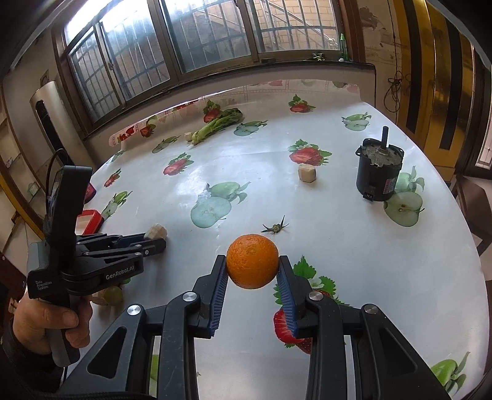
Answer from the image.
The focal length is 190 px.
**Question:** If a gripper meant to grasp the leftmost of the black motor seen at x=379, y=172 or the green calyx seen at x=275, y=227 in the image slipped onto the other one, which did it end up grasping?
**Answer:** the black motor

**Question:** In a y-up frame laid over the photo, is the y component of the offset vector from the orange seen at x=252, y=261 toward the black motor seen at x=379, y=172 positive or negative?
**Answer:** positive

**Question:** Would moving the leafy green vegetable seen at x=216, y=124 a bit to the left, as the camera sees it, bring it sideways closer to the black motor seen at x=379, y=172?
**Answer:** no

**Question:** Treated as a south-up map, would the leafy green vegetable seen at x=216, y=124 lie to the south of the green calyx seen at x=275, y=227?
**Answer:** yes

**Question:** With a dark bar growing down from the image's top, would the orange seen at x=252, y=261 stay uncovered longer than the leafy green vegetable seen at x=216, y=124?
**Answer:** yes

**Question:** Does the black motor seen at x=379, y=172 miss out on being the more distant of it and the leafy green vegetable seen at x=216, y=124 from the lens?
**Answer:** yes

